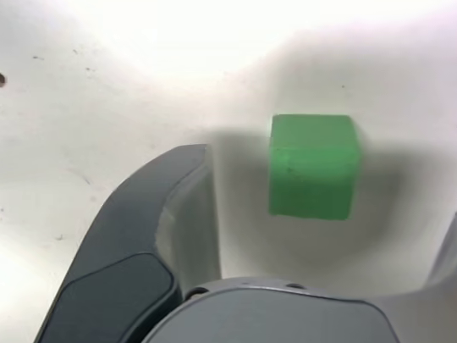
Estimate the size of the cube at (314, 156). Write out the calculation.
True size ≈ 5.4 cm
Edge pixels: (313, 218), (316, 115)
Apparent size = sqrt((316 - 313)^2 + (218 - 115)^2) = 103 px
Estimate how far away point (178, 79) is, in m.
0.183
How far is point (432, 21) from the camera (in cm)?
14.4
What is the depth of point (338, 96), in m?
0.170
